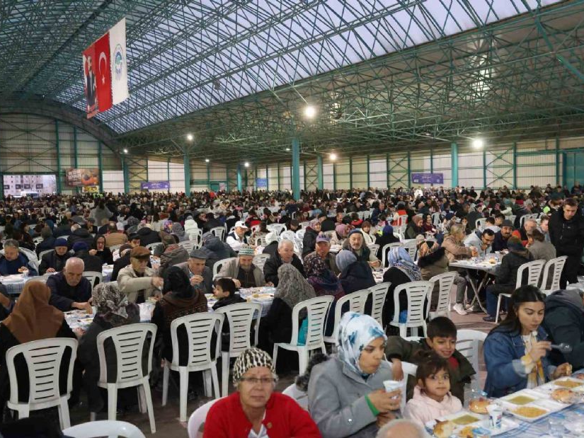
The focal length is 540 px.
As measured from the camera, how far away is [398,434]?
6.30 feet

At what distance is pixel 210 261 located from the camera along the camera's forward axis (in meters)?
8.05

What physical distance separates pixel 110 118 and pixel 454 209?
33.1 m

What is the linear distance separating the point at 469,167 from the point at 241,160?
22298 mm

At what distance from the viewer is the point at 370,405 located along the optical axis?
2555mm

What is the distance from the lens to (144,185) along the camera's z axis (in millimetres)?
45148

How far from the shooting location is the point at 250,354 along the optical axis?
2627mm

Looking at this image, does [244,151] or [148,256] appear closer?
[148,256]

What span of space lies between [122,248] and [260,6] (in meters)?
14.0

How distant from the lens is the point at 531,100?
84.6ft

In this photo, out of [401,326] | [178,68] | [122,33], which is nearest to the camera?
[401,326]

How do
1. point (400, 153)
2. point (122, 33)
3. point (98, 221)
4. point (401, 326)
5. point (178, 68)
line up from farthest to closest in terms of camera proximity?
1. point (400, 153)
2. point (178, 68)
3. point (98, 221)
4. point (122, 33)
5. point (401, 326)

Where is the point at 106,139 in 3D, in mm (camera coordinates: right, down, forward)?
(-15401, -6585, 44863)

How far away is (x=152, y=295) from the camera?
6.16 m

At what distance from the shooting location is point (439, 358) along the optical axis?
3010 mm

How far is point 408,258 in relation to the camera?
240 inches

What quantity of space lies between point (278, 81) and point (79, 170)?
23.5 meters

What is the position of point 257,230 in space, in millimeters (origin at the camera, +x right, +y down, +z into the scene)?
(-784, 256, 12187)

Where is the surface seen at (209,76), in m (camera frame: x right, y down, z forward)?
(-4.28, -7.41, 28.09)

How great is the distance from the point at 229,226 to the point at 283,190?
36.3m

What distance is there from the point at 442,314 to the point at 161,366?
331 centimetres

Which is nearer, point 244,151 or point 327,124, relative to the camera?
point 327,124
